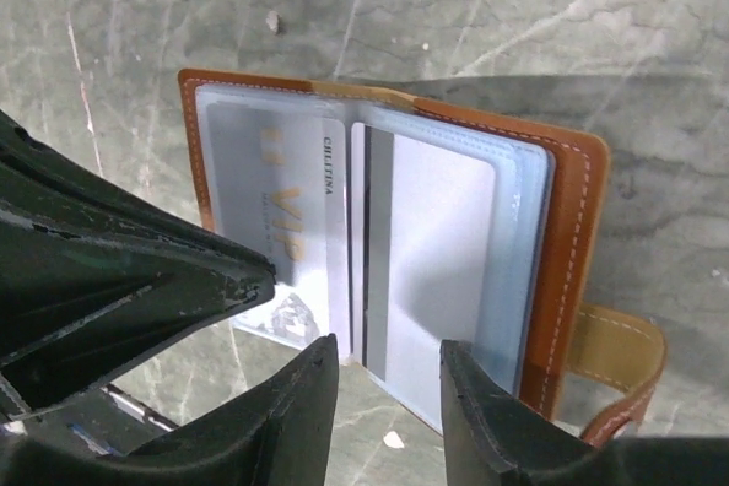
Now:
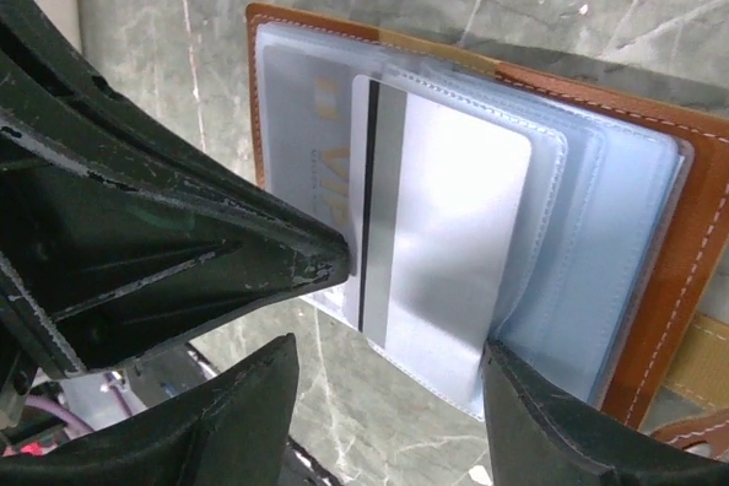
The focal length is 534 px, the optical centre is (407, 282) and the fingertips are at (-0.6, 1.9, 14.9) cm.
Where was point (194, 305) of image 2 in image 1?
[130, 337]
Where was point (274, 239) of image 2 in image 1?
[206, 268]
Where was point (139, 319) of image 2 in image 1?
[76, 356]
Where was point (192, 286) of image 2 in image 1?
[129, 319]
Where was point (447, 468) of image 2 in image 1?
[364, 441]
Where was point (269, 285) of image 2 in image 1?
[202, 310]
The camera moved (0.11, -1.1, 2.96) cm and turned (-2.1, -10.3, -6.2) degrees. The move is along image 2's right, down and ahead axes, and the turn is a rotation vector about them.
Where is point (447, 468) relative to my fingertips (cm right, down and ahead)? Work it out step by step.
Match in image 1: (364, 441)
Lens distortion: small
Without the rotation = (364, 441) rotated by (2.1, 10.3, 6.2) degrees = (444, 419)
Shift in y = 419 − 468 = -49 px
Pixels from centre = 419 − 282 = 137 px
Depth = (focal length × move down − pixels from centre × move ahead) ÷ shift = (534 × (-1.1) − 137 × 2.96) ÷ (-49) = (-587.4 − 405.52) ÷ (-49) = -992.92 ÷ (-49) = 20.3 cm
Right of the camera = (x − centre x) × depth ÷ focal length = (447 − 407) × 20.3 ÷ 534 = 1.5 cm
Down from the camera = (y − centre y) × depth ÷ focal length = (468 − 282) × 20.3 ÷ 534 = 7.1 cm
Offset = (right, down, depth) − fingertips = (1.5, 7.1, 20.3) − (-0.6, 1.9, 14.9) = (2.1, 5.2, 5.4) cm
Would closing now pinch that exact spot? no
